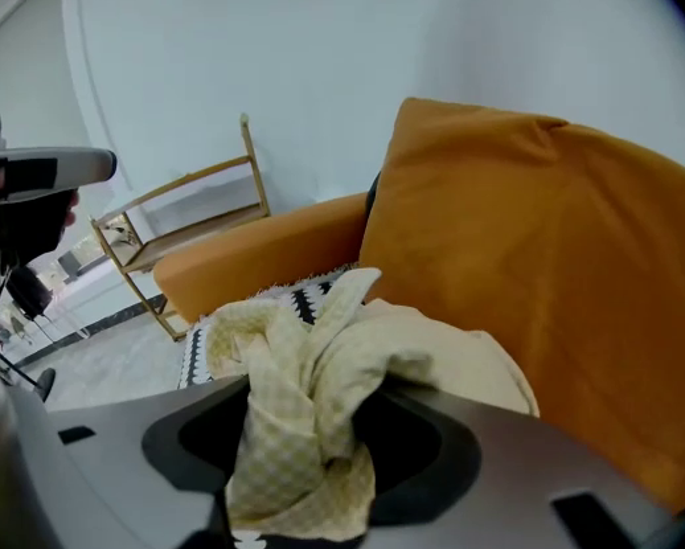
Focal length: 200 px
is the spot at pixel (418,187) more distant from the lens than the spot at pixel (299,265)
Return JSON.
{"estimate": false}
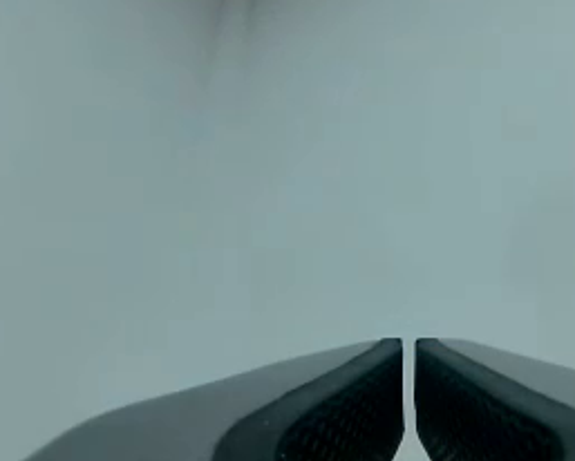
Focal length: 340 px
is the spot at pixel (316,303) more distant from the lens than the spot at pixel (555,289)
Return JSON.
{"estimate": true}
